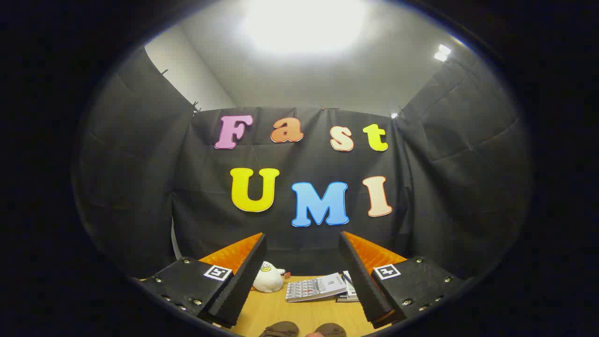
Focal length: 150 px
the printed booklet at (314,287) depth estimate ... 46.1 cm
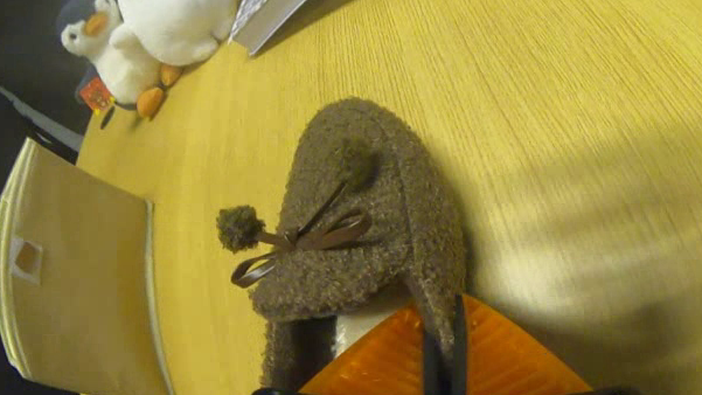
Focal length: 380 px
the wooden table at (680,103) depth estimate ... 16.2 cm
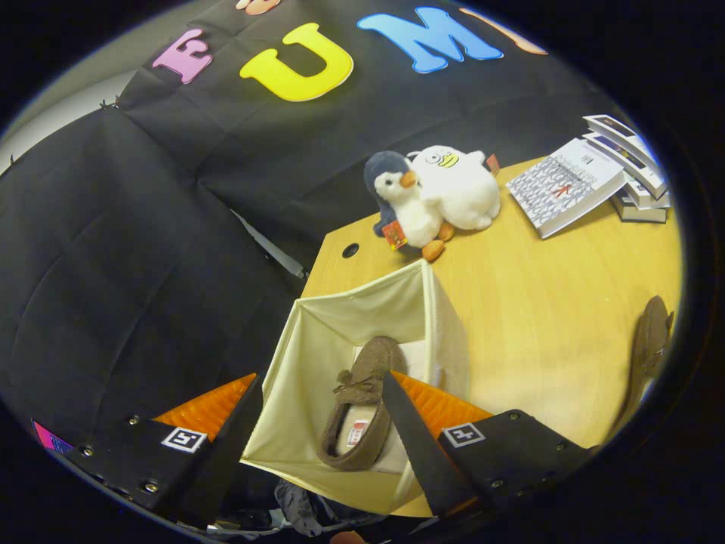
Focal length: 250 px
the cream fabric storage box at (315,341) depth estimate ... 31.7 cm
